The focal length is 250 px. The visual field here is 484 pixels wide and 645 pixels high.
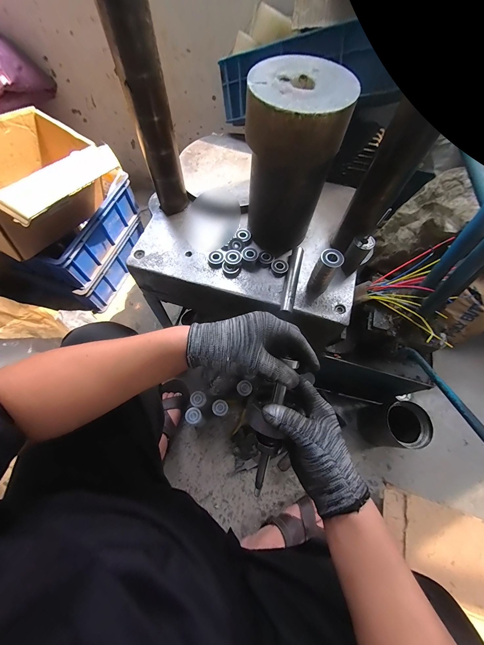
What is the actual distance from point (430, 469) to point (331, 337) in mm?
633

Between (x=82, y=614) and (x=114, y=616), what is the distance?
0.03 m

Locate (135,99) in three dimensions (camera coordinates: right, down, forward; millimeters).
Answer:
(-162, -337, 379)

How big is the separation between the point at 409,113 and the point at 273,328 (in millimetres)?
333

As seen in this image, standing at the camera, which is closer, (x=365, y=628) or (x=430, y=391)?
(x=365, y=628)

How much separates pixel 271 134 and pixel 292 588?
650mm

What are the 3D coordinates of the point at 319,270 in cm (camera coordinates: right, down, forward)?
(13.9, -9.3, 45.1)

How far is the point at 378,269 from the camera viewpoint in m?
0.66

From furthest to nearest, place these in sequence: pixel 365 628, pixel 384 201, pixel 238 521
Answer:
pixel 238 521 → pixel 384 201 → pixel 365 628

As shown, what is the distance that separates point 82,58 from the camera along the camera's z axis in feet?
2.94

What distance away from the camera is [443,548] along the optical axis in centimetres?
60.9

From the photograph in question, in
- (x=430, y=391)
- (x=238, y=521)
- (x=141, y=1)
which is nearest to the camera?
(x=141, y=1)

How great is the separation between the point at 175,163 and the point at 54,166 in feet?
1.15

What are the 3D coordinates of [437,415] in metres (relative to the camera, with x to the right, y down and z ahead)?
(0.642, 0.306, 0.821)

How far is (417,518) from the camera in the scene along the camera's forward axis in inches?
24.99

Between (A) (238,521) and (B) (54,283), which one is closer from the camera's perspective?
(A) (238,521)

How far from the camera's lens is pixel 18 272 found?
2.800 ft

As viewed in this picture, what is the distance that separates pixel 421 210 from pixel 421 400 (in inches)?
23.91

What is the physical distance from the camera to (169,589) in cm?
25.3

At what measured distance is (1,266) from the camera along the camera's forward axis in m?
0.81

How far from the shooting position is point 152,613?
0.761 feet

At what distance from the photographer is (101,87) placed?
962mm

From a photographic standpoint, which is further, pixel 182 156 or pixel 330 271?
pixel 182 156
